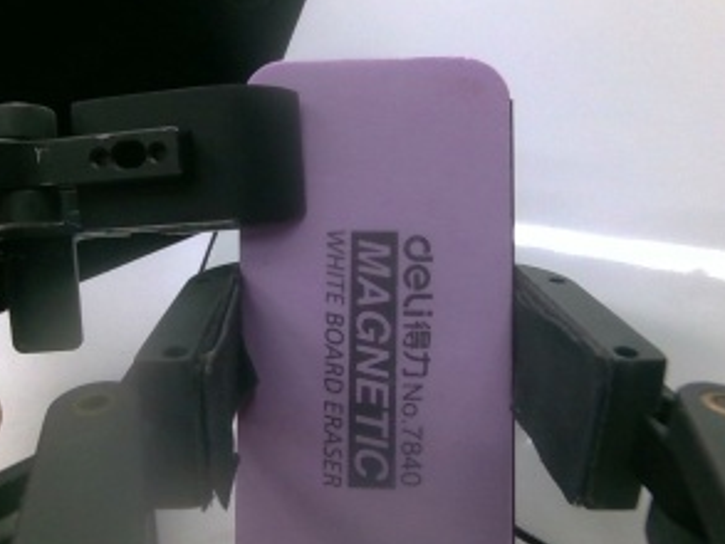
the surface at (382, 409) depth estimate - 8.6 centimeters.
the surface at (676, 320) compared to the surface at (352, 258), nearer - The surface at (352, 258).
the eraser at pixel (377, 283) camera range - 8.6 centimeters.
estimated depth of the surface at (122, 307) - 41.2 centimeters.
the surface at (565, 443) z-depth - 7.7 centimeters.
